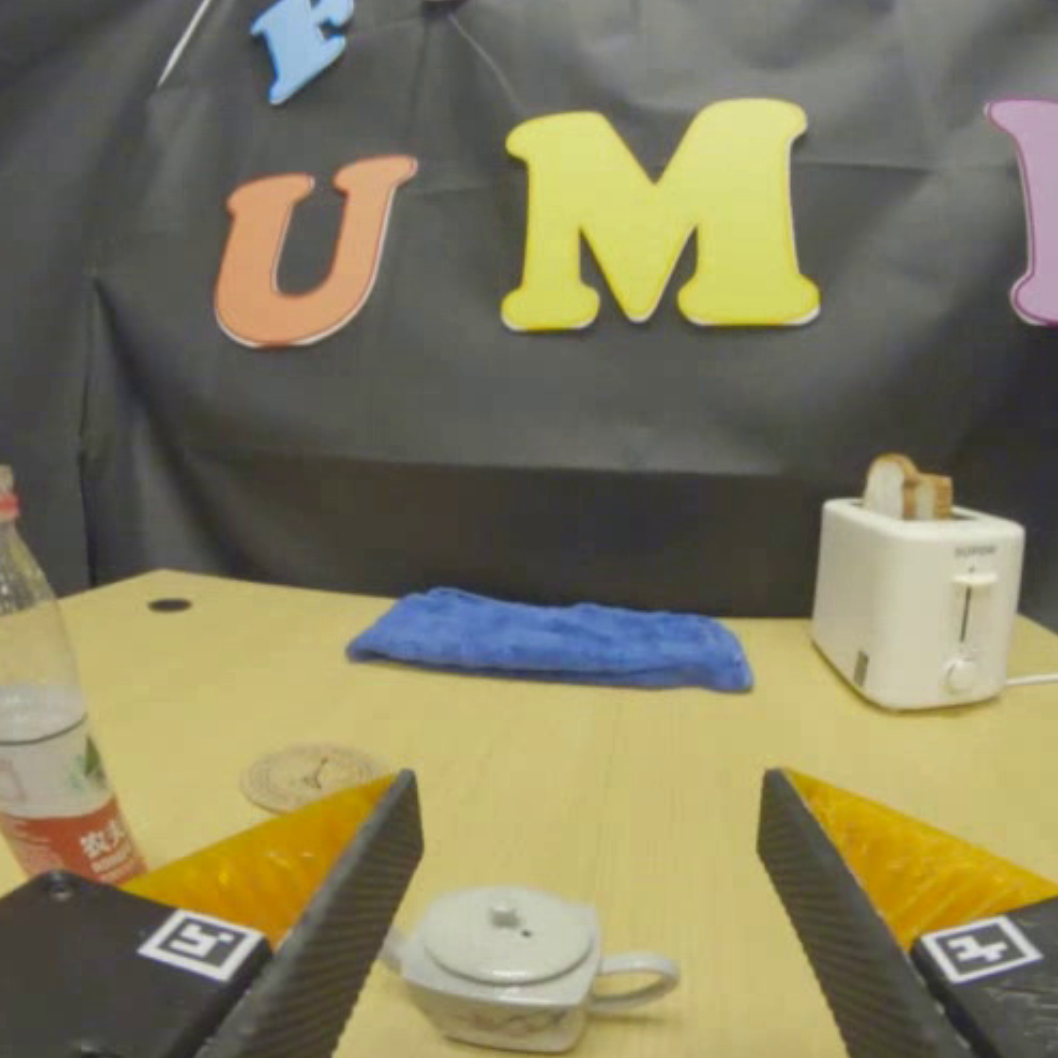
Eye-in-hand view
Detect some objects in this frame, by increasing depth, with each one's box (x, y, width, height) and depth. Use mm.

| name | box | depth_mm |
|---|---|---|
| white teapot | [396, 887, 283, 165] | 152 |
| round wooden coaster | [240, 743, 146, 69] | 350 |
| white toaster | [810, 499, 214, 212] | 468 |
| blue towel | [349, 589, 403, 103] | 626 |
| yellow letter | [501, 99, 319, 233] | 697 |
| orange letter | [214, 156, 204, 193] | 839 |

